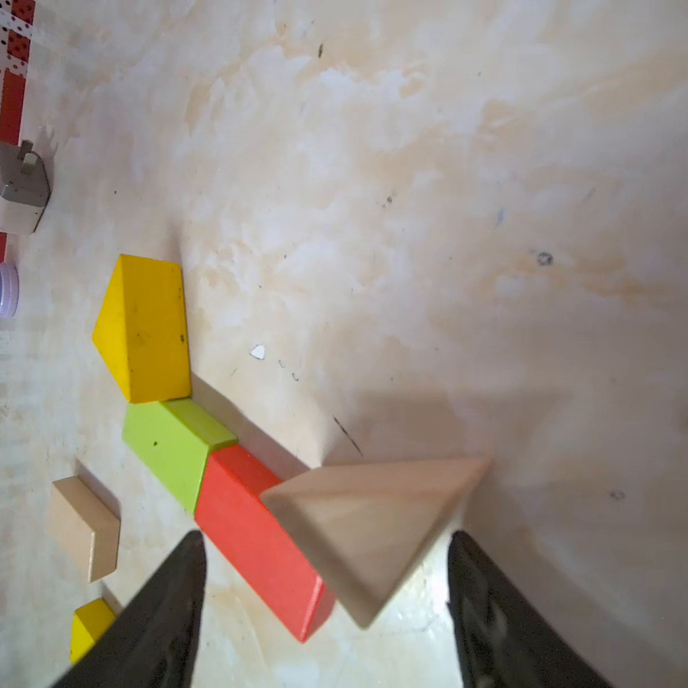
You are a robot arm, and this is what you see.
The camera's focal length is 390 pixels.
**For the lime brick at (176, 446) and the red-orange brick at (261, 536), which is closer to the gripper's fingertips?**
The red-orange brick.

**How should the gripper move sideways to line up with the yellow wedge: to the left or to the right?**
Left.

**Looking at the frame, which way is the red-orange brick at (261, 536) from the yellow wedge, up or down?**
Down.

